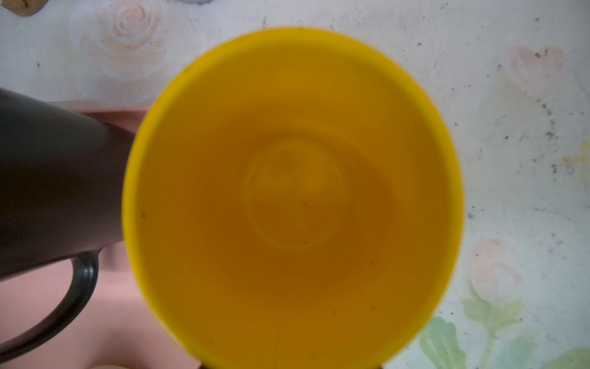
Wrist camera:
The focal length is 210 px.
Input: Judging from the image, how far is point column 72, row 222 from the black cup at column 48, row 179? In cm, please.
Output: That's roughly 2.2 centimeters.
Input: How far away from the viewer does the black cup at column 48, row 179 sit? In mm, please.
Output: It's 84 millimeters away.
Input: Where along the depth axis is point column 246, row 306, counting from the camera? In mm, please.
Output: 73 millimeters.
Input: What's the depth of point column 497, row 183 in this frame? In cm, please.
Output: I'd estimate 14.3 centimeters.
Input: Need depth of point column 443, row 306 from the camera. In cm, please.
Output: It's roughly 15.0 centimeters from the lens.
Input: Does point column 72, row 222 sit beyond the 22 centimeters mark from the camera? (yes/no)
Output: no
